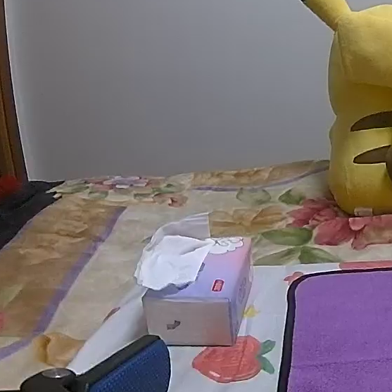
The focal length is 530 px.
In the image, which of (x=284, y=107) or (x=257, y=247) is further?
(x=284, y=107)

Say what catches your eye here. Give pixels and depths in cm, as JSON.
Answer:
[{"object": "tissue box", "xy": [200, 295], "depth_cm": 50.1}]

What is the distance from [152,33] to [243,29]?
0.33m

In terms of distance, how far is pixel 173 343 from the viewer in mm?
521

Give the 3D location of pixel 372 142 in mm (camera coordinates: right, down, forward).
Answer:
(282, -89, 813)

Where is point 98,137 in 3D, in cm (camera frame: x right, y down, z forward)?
(-38.9, -22.5, 202.4)

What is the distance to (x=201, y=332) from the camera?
0.51m

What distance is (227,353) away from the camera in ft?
1.62

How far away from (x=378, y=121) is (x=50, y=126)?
5.025 feet

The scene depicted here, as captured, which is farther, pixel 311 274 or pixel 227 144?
pixel 227 144

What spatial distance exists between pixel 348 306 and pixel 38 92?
1773mm

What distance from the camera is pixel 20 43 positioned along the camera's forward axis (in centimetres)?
197.5

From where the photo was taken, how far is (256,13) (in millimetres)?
1761

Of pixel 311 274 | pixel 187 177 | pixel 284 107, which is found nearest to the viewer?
pixel 311 274

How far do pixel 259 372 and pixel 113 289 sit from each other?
291 millimetres

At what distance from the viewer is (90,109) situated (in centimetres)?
199.7

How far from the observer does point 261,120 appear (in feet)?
6.12

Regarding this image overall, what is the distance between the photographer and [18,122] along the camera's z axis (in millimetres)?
2078
